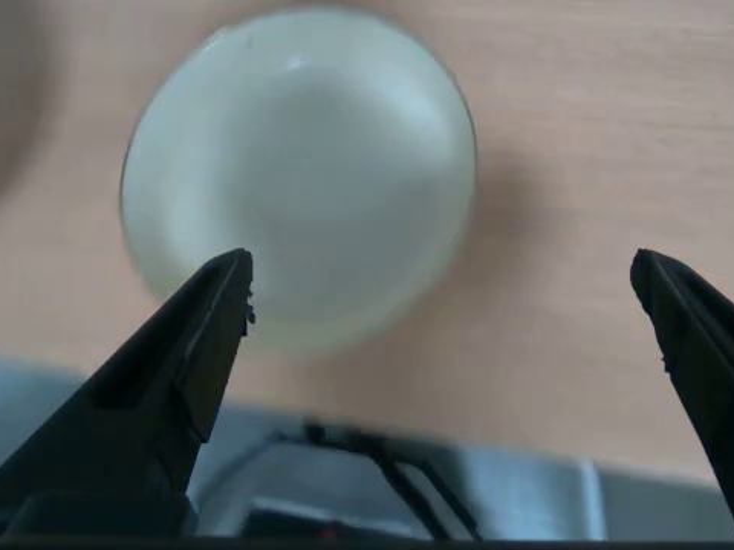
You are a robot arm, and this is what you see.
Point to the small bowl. (303, 168)
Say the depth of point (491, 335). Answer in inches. 7.9 inches
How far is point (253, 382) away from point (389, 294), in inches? 2.7 inches
